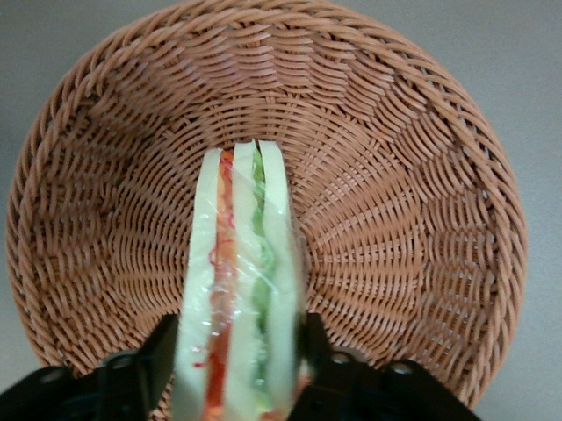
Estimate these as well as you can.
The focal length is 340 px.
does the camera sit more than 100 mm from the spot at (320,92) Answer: Yep
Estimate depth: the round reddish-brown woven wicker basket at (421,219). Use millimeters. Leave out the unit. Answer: 213
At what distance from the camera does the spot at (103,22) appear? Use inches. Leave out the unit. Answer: 8.9
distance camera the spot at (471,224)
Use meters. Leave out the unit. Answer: 0.185
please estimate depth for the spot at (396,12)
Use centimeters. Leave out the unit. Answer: 20.5
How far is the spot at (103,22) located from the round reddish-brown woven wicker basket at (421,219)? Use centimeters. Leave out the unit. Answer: 24.5
